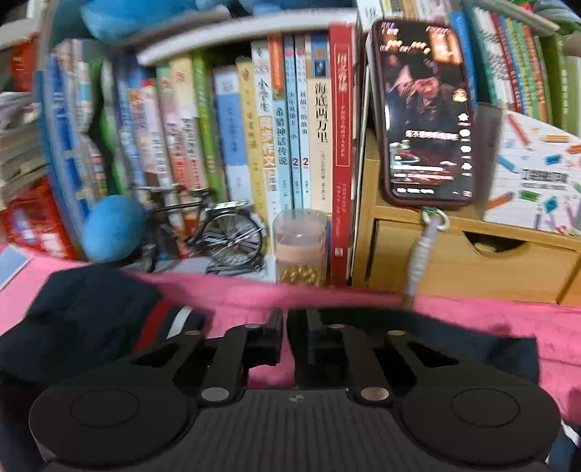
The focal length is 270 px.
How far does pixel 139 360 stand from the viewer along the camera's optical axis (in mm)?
69

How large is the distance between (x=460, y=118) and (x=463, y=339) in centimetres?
17.8

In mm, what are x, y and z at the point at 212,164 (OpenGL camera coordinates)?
(-86, 90, -261)

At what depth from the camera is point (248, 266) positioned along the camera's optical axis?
28.8cm

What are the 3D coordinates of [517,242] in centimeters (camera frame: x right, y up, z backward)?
(20.9, 0.9, -19.4)

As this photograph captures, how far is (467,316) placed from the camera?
211 mm

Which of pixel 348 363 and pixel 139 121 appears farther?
pixel 139 121

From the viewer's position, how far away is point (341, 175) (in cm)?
22.2

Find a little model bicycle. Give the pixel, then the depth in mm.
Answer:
(218, 229), 290 mm

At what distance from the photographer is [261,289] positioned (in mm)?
254

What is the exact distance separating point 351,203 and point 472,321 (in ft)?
0.515

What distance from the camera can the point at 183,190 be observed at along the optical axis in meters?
0.272

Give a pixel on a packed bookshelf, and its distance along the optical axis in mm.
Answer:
[254,127], 243 mm

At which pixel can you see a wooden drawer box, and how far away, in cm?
(472, 261), 21.0 cm

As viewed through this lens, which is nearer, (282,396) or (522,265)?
(282,396)

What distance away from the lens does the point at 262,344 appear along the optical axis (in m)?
0.090

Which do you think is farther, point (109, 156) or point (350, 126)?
point (109, 156)

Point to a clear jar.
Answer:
(300, 247)

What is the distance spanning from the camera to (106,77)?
19.6 cm

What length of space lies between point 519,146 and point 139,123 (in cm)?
35.9

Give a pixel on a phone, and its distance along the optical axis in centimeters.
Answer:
(425, 113), 18.6 centimeters

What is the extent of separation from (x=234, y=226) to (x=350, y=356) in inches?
9.39
